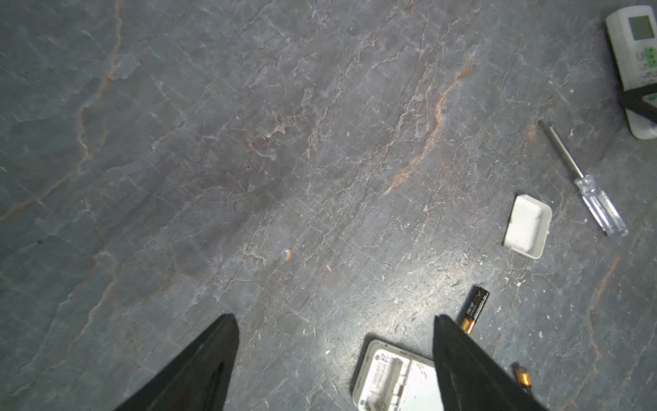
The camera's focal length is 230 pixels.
1. Which way to the screwdriver near (596,199) from the tool tip, left or right?
right
2. How far ahead along the tool axis is the screwdriver near (596,199) from the TCP?
17.0 centimetres
